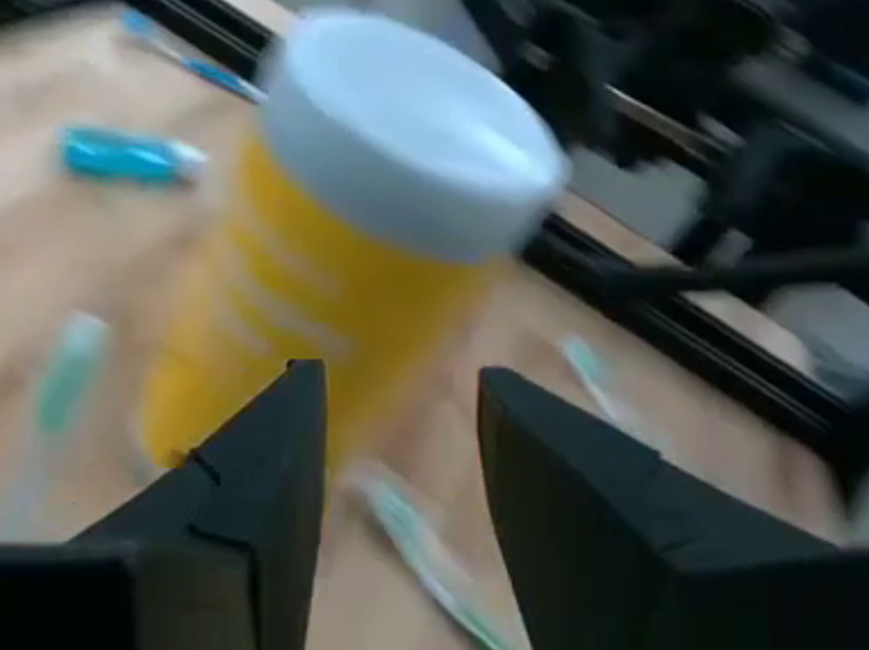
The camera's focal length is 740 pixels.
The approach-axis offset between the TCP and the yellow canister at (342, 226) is 0.120 metres.
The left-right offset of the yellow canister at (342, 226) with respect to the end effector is 0.009 metres left.
